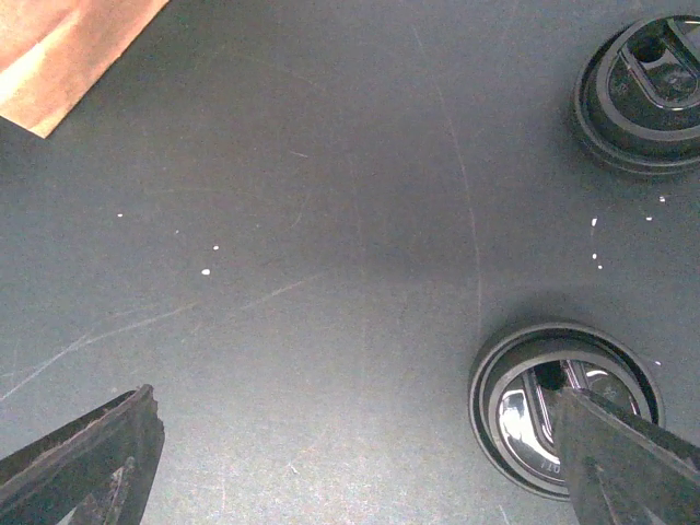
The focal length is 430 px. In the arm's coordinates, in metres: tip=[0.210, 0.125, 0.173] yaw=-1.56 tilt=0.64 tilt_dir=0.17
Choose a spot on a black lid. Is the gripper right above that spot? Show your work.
Black lid: pixel (638, 90)
Spot straight below the gripper: (390, 367)
Offset right in the image ~ 0.136 m
Offset up in the image ~ 0.146 m
Image right, in the arm's axes = (cos(yaw), sin(yaw)) = (cos(-1.56), sin(-1.56)) = (0.011, -1.000)
Image up, in the arm's axes = (-sin(yaw), cos(yaw)) = (1.000, 0.011)
Move = offset right * image right + offset up * image up = 0.136 * (0.011, -1.000) + 0.146 * (1.000, 0.011) = (0.147, -0.134) m
Goal = tip + move = (0.210, 0.125) + (0.147, -0.134) = (0.357, -0.009) m
Length of the move = sqrt(0.147**2 + (-0.134)**2) = 0.199 m
Lined up (within 0.02 m)? 0.199 >= 0.02, so no
